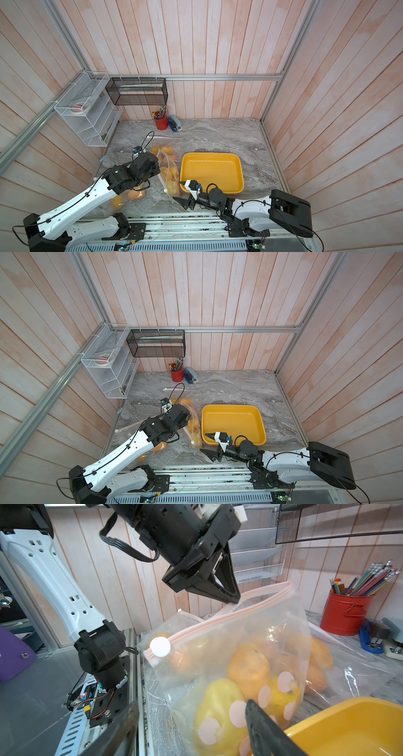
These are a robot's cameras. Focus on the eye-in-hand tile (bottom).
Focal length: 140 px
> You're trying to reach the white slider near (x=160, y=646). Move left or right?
left
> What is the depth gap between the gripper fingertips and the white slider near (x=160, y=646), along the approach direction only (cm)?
4.2
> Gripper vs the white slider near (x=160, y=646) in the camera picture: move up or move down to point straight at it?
up
